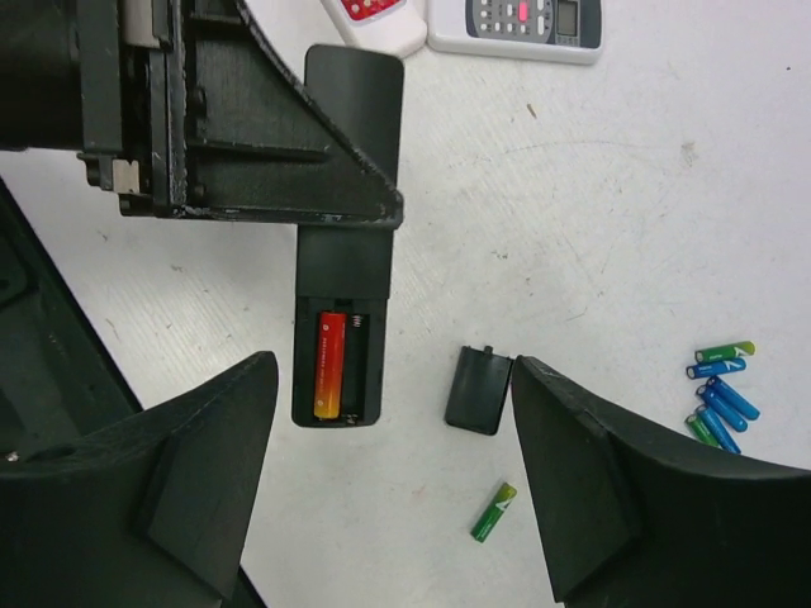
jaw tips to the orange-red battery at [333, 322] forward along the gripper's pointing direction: 1.6 inches
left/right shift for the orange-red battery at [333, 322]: left by 1.0 inches
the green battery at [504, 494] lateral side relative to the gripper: right
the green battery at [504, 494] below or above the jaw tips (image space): below
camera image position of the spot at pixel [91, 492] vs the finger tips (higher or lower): lower
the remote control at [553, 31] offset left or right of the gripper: right by 4.4 inches
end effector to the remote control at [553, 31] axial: 11.9 inches
